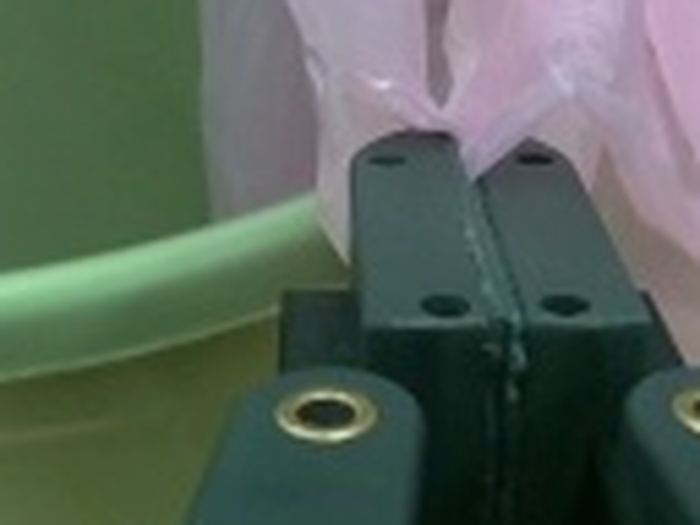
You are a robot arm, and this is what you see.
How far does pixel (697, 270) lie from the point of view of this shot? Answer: approximately 125 mm
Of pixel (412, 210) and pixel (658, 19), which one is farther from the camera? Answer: pixel (658, 19)
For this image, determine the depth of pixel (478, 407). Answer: approximately 85 mm
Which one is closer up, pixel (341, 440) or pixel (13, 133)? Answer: pixel (341, 440)
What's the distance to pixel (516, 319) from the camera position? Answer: approximately 86 mm
